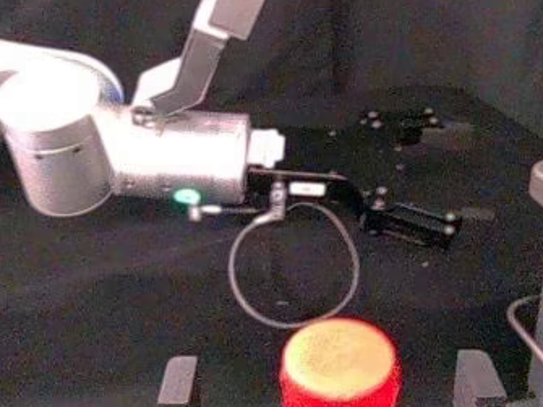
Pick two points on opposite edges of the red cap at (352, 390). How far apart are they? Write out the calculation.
Real size ~ 2.9 cm
Opposite edges: (282, 390), (397, 390)
Size in the image = 397 - 282 = 115 px
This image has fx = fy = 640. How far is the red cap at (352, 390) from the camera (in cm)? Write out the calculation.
Depth = focal length * real size / size in the image = 640 * 2.9 / 115 = 16.1 cm
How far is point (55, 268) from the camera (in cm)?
48.9
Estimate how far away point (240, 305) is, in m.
0.448
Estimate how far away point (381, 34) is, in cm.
83.9
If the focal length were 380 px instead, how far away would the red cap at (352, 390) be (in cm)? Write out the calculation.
Depth = focal length * real size / size in the image = 380 * 2.9 / 115 = 9.6 cm
